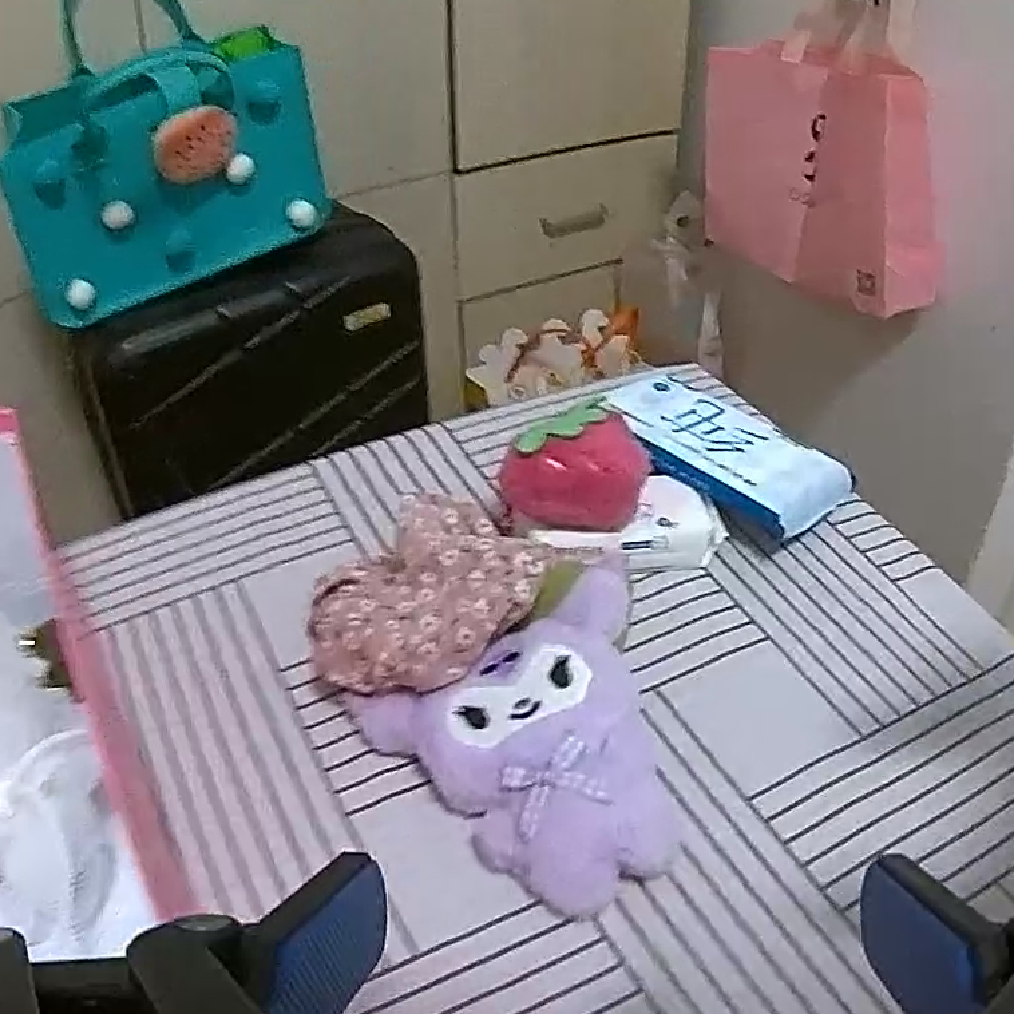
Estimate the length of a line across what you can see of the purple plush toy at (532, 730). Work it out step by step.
Physical size ~ 8.9 cm
Edges: (488, 647), (615, 886)
Apparent size = sqrt((615 - 488)**2 + (886 - 647)**2) = 271 px
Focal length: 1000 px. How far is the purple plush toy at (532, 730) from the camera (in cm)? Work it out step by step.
Distance from the camera = focal length * physical size / apparent size = 1000 * 8.9 / 271 = 32.8 cm
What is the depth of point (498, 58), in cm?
100.5
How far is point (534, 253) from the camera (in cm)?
122.5
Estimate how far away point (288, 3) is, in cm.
82.7
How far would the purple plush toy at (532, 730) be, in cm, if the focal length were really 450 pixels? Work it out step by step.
Distance from the camera = focal length * physical size / apparent size = 450 * 8.9 / 271 = 14.8 cm
